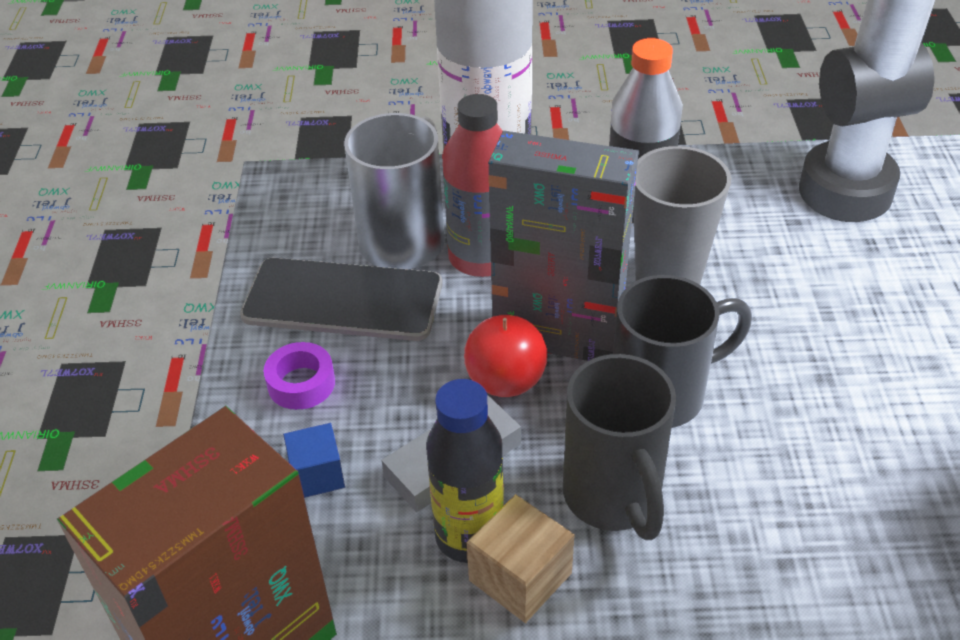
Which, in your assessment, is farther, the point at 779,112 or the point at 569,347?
the point at 779,112

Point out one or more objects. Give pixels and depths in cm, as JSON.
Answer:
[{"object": "cube", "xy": [520, 557], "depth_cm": 66.2}]

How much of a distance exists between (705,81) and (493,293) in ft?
6.783

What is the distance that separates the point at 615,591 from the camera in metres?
0.697

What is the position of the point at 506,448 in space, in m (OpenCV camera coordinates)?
(0.019, 0.090, 0.772)

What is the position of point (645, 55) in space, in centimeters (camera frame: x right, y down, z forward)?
(12.5, -19.9, 82.8)

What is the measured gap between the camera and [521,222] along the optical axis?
755 mm

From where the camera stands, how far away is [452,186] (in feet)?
2.780

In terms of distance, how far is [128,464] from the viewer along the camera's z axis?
1937 millimetres

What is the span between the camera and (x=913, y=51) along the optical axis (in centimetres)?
83.7

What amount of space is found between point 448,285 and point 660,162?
0.196 metres

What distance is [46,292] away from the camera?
88.64 inches

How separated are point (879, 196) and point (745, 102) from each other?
5.954ft

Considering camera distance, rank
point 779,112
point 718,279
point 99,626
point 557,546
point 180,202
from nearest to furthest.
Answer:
point 557,546 → point 718,279 → point 99,626 → point 180,202 → point 779,112

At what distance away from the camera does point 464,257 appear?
893 millimetres

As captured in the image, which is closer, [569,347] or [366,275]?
[569,347]

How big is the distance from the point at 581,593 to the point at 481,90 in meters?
0.396

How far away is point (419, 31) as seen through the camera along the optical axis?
292.0 centimetres
